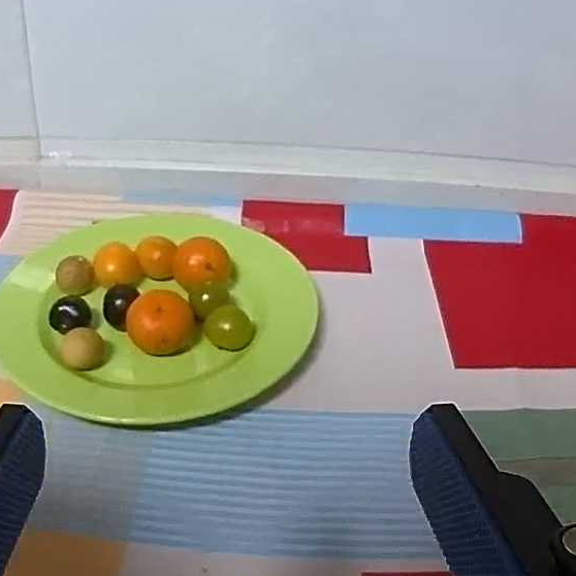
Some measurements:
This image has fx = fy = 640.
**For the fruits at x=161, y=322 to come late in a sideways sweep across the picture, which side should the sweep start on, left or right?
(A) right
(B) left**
A

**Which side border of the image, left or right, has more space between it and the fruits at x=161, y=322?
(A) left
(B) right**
B

